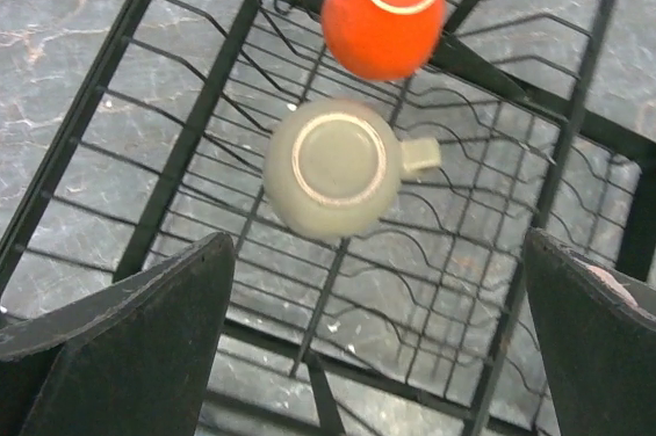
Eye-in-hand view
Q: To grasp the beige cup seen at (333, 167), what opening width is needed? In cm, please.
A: 6.4 centimeters
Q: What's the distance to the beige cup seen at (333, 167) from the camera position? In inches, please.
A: 8.5 inches
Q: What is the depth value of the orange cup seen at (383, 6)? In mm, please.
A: 224 millimeters
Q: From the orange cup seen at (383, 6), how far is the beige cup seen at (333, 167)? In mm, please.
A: 76 millimeters
